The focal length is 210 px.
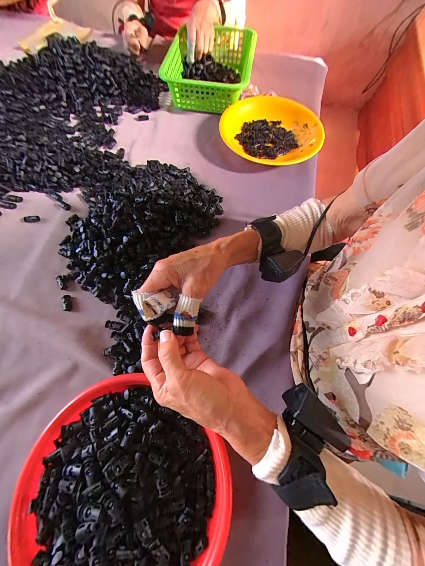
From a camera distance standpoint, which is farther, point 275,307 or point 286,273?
point 275,307

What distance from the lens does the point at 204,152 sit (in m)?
0.512

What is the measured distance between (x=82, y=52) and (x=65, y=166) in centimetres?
38.3

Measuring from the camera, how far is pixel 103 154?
476 millimetres

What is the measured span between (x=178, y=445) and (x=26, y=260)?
42.3 centimetres

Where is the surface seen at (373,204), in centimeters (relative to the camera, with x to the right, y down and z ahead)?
(19.0, -9.3, 24.3)

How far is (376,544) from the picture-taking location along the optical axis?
0.558 feet

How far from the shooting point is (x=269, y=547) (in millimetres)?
256

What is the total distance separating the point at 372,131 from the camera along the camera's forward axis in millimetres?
1224

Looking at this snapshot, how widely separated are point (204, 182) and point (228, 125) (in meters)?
0.171

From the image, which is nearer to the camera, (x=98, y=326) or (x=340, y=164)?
(x=98, y=326)

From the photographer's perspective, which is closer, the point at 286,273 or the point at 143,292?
the point at 143,292

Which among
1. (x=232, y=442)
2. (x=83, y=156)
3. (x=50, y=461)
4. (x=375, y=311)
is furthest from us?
(x=83, y=156)

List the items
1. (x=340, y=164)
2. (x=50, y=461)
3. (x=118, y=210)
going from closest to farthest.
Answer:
(x=50, y=461)
(x=118, y=210)
(x=340, y=164)

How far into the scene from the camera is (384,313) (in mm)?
201

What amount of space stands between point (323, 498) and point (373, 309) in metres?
0.171

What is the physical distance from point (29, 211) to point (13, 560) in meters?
0.531

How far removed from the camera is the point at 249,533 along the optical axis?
25.9cm

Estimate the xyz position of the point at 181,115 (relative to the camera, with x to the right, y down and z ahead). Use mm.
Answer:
(-84, -453, 558)

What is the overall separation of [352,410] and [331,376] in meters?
0.064

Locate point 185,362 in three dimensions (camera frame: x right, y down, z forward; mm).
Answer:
(-32, 94, 245)

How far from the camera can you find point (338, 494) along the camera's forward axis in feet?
0.608

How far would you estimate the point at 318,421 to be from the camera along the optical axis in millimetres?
207
